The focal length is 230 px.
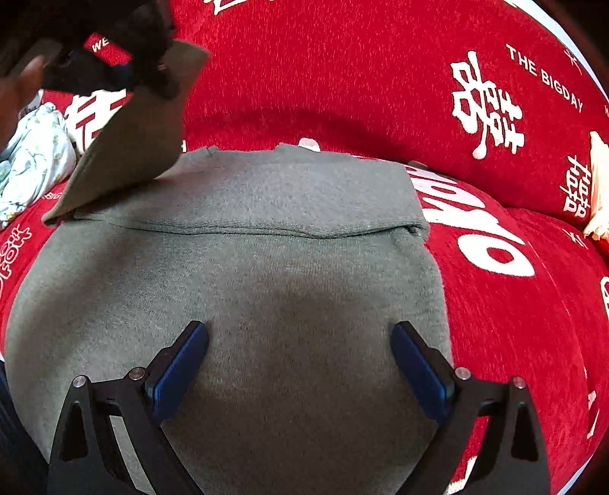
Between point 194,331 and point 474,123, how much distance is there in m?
0.437

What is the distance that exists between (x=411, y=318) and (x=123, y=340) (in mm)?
167

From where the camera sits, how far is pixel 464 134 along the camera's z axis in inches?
10.26

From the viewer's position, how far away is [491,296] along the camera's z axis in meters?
0.132

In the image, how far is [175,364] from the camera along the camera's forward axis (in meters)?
0.075

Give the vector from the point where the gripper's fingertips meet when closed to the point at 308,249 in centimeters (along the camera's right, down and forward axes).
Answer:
(0.6, -4.3, 2.5)

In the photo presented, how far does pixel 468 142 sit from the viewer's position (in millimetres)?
266

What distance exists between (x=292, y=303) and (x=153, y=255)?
0.112 metres

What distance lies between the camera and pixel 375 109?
0.890ft

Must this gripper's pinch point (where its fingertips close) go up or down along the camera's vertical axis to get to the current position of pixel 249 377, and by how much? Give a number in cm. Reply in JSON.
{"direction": "down", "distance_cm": 1.8}

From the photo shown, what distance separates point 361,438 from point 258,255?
0.398 ft

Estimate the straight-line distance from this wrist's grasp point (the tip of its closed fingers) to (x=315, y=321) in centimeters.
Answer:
1.4

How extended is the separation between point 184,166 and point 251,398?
12.25 inches

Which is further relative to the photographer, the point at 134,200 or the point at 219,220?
the point at 134,200

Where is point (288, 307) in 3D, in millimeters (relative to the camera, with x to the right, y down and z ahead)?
(-5, 25, 125)

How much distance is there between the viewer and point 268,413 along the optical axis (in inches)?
3.40

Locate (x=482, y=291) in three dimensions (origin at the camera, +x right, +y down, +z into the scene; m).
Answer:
(0.140, 0.024, 0.136)

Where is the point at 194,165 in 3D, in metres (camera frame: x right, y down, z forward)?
(-0.147, -0.134, 0.290)

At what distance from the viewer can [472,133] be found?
254 millimetres

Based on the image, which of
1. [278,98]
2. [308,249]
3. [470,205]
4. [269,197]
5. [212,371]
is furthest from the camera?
[278,98]

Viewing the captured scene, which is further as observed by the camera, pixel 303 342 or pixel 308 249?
pixel 308 249

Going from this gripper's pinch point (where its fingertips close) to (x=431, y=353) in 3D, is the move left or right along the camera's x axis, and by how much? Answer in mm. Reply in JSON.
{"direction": "right", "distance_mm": 52}

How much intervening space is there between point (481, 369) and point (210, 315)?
162 millimetres

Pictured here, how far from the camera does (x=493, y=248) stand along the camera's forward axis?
175mm

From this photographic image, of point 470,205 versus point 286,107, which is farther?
point 286,107

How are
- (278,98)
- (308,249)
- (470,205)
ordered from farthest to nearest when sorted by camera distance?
1. (278,98)
2. (470,205)
3. (308,249)

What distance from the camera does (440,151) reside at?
29.2 centimetres
